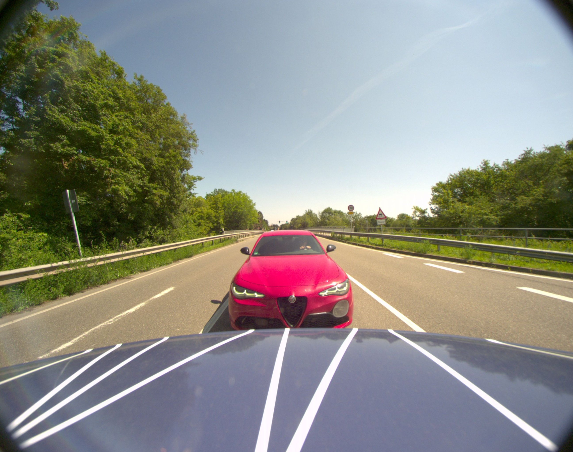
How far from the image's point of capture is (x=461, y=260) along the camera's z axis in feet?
25.6

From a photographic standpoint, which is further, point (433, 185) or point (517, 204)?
point (433, 185)

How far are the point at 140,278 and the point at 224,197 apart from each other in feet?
192

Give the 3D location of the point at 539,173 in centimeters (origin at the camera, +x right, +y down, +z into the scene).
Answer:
(2292, -501, 1832)

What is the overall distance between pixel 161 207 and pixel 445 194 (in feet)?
91.6

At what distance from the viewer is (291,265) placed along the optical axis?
11.5ft

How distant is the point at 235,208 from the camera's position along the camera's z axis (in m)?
67.1

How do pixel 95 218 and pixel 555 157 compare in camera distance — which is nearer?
pixel 95 218

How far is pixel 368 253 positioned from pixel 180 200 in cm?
1285

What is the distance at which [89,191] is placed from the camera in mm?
8855

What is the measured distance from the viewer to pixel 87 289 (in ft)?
17.4

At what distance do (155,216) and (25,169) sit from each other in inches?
295

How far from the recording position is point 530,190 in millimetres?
17580

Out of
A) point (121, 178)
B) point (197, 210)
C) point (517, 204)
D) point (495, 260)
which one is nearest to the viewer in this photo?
point (495, 260)

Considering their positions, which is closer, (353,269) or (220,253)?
(353,269)

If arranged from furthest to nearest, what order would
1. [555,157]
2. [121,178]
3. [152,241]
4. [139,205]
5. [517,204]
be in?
[555,157]
[517,204]
[152,241]
[139,205]
[121,178]

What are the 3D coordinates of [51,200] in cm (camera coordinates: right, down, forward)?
(-944, -109, 806)

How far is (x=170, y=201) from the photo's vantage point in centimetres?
1541

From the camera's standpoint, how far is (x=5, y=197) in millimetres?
7861

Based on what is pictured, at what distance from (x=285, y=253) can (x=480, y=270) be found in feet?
22.4

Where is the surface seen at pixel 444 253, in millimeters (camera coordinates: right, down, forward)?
(7309, 1159, 9369)

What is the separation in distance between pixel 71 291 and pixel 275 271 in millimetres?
5367

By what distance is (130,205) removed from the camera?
1147cm
